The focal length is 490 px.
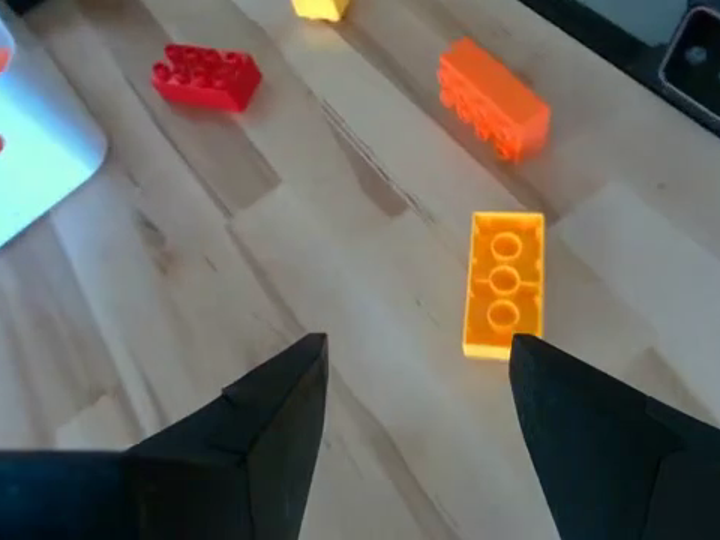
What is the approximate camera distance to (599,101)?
25.8cm

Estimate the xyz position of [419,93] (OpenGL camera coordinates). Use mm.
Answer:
(36, 105, -289)

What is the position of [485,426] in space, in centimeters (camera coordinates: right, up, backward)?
(5.5, -6.9, -21.1)

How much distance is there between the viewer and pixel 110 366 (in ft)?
0.883

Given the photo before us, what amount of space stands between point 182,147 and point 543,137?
0.222m

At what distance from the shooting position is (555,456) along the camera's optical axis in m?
0.084

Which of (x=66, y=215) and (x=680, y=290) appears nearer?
(x=680, y=290)

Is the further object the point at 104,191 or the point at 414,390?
the point at 104,191

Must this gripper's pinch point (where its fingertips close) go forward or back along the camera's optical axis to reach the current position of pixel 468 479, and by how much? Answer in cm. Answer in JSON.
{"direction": "forward", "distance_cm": 9.6}

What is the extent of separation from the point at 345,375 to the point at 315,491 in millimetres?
53

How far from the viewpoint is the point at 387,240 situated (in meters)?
0.257

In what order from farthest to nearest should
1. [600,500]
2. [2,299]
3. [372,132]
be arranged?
[2,299] → [372,132] → [600,500]

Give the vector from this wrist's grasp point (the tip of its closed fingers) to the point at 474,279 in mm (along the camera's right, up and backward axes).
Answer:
(36, 16, -106)

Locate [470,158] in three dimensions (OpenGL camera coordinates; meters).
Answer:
(0.061, 0.061, -0.264)

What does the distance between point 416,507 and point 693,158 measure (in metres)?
0.215

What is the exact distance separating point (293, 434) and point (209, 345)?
198 millimetres

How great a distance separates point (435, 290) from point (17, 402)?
23.8 centimetres

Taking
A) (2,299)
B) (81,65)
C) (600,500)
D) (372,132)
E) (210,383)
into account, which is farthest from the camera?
(81,65)

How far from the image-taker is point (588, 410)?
73 mm

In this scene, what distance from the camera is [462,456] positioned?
209 millimetres

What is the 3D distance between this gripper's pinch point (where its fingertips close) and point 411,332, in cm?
12.8

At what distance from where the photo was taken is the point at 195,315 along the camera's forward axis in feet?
0.880

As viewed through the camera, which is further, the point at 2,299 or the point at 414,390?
the point at 2,299

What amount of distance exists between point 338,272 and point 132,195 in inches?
5.97

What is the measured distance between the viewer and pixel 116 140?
33.7 cm

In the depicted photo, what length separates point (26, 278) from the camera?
30.8cm

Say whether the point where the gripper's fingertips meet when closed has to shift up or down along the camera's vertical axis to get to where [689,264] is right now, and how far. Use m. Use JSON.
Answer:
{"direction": "up", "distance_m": 0.023}
